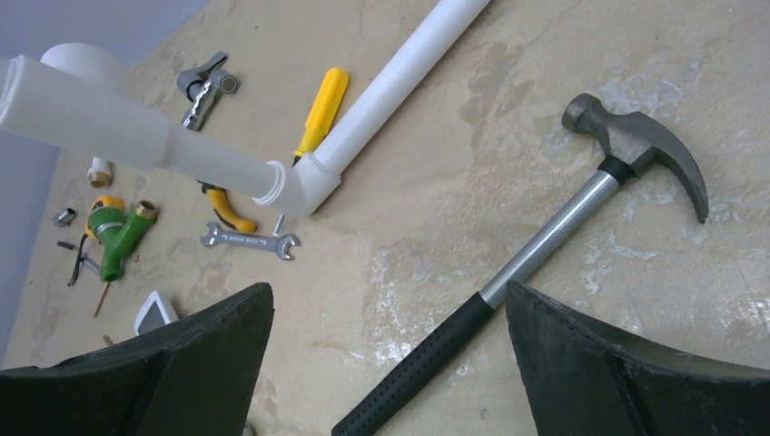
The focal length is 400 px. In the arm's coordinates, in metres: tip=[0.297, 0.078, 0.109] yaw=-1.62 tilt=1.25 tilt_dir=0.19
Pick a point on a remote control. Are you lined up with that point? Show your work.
Remote control: pixel (155, 313)
Where the gripper would land if lowered vertically: (471, 315)
Gap right in the image ≈ -0.308 m
Gap up in the image ≈ 0.023 m
Image right, in the arm's axes = (cos(yaw), sin(yaw)) = (cos(-1.62), sin(-1.62)) = (-0.049, -0.999)
Image up, in the arm's axes = (-sin(yaw), cos(yaw)) = (0.999, -0.049)
Move = gap right · image right + gap up · image up = -0.308 · (-0.049, -0.999) + 0.023 · (0.999, -0.049) = (0.038, 0.307) m
Target = tip + move = (0.297, 0.078) + (0.038, 0.307) = (0.335, 0.385) m
Length of the move = √(0.038² + 0.307²) = 0.309 m
Lined up (within 0.02 m)? 0.309 ≥ 0.02, so no
